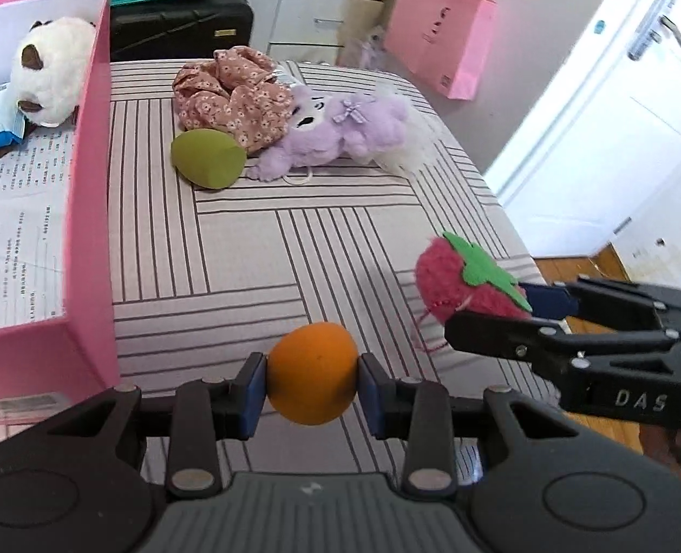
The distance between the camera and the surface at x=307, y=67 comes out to 39.8 cm.
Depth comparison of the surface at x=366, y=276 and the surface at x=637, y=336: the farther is the surface at x=366, y=276.
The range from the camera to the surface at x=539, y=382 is 27.3 cm.
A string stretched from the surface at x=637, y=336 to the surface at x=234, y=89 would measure 29.1 cm.
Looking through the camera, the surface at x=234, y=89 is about 26.7 cm away.
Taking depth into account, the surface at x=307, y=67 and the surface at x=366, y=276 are 26.5 cm apart.
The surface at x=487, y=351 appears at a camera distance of 16.6 cm.
